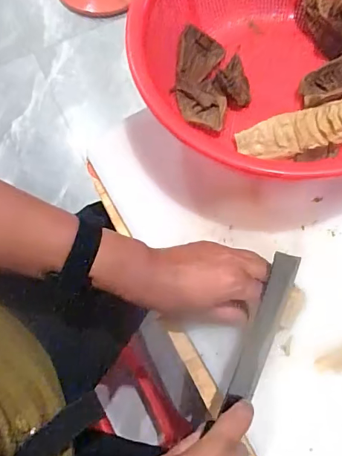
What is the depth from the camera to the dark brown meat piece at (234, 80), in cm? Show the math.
Edges: (231, 57), (247, 106)
Actual span across the line of sight ≈ 6.2 cm
Span in the image = √((247 − 231)² + (106 − 57)²) = 52 px
Focal length ≈ 430 px
Distance from the camera = focal length × actual span / span in the image = 430 × 6.2 / 52 = 51.3 cm
